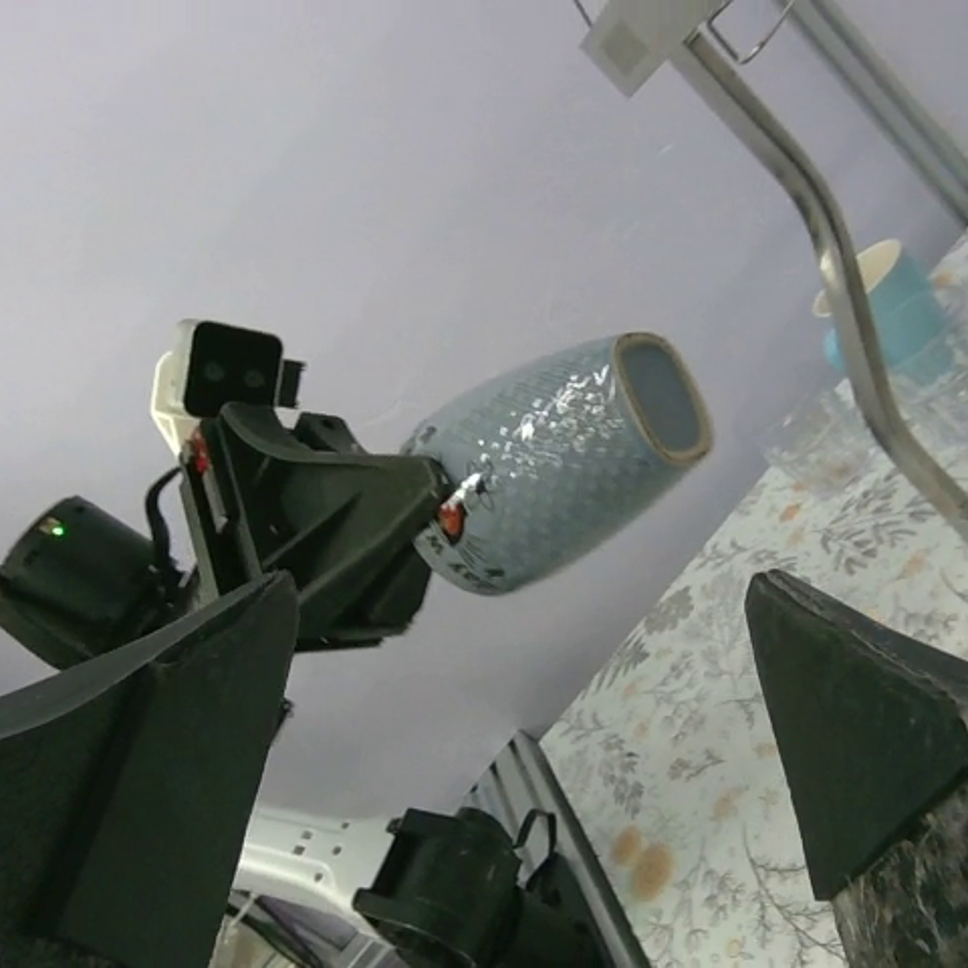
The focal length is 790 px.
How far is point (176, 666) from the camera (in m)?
0.099
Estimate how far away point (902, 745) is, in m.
0.090
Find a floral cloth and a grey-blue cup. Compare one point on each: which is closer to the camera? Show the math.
Floral cloth: at (666, 761), depth ≈ 58.7 cm
Grey-blue cup: at (571, 442), depth ≈ 22.2 cm
Depths: 22.2 < 58.7
Closer to the camera: grey-blue cup
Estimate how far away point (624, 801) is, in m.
0.594
